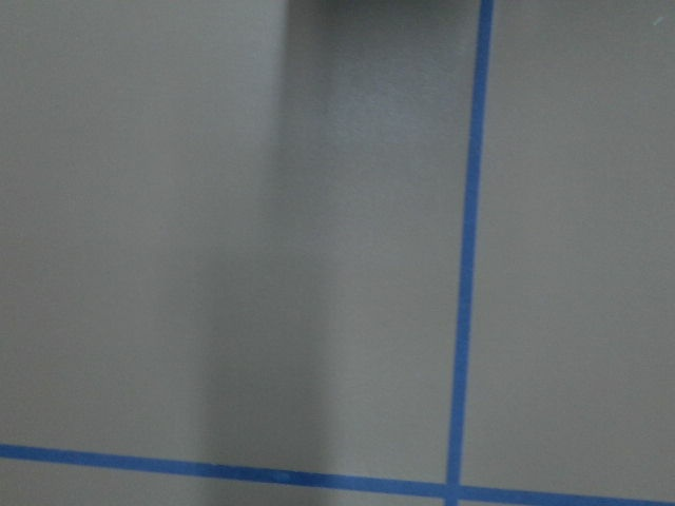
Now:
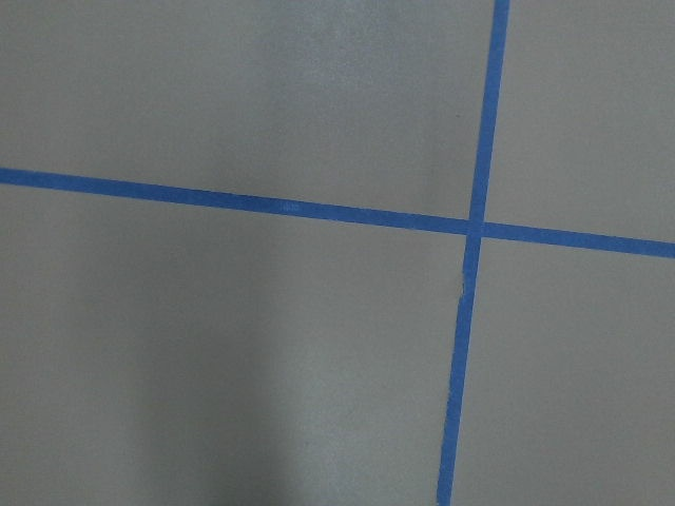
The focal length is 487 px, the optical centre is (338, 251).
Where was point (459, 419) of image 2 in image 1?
out of view
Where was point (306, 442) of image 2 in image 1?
out of view
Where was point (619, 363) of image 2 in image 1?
out of view
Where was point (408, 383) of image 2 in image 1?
out of view
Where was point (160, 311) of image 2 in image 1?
out of view
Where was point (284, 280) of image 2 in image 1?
out of view
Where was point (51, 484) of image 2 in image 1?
out of view
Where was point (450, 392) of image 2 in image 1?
out of view
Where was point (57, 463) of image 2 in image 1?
out of view
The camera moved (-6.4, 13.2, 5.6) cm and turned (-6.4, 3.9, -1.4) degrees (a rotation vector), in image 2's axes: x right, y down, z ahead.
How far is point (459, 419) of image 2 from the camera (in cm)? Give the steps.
Match in image 1: out of view, so can't triangulate
Estimated depth ≈ 32.3 cm
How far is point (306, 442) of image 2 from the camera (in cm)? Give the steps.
Match in image 1: out of view, so can't triangulate
Estimated depth ≈ 31.9 cm
